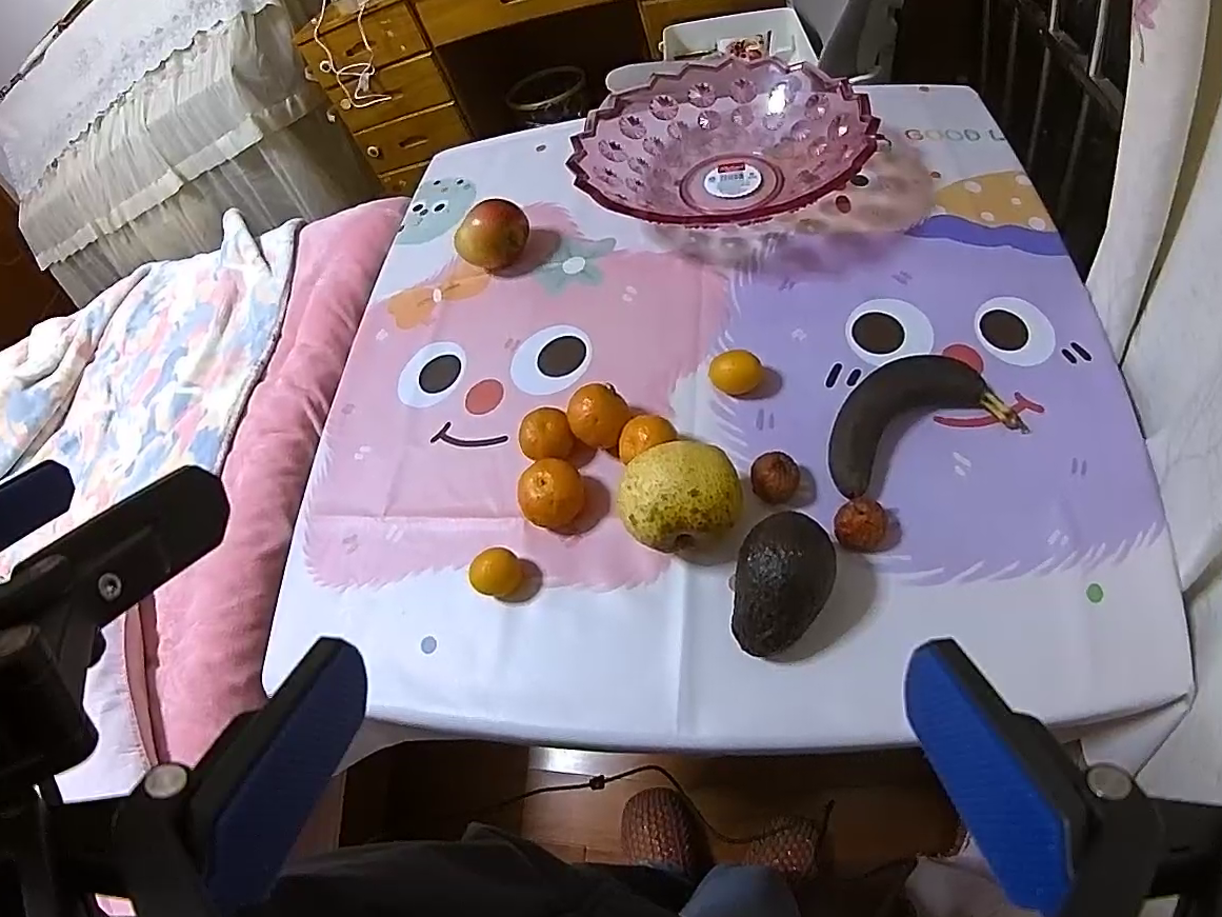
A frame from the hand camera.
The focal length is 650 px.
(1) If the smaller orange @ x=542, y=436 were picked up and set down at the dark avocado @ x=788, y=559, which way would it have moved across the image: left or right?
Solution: right
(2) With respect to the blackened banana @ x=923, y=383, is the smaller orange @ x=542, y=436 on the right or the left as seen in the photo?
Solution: left
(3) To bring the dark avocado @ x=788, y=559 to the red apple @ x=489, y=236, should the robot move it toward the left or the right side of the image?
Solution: left
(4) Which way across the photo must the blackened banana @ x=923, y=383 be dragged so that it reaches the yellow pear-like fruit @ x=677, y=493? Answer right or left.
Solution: left
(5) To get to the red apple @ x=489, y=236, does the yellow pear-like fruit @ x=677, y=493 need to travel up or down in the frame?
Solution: up
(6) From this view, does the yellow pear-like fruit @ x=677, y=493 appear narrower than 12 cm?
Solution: Yes
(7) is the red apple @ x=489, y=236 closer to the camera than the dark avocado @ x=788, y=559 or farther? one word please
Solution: farther
